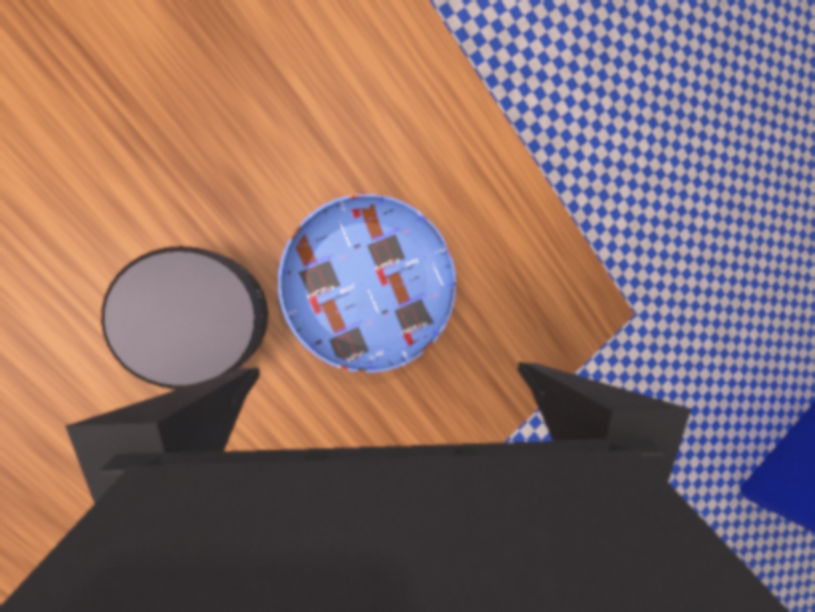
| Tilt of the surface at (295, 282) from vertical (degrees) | 50 deg |
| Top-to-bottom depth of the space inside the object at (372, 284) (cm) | 1.6 centimeters |
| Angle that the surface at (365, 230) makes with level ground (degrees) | 3 deg |
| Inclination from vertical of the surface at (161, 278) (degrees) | 90 deg |
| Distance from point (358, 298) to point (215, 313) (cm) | 9.2 centimeters |
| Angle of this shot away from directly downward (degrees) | 13 deg |
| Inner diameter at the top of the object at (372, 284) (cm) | 11.8 centimeters |
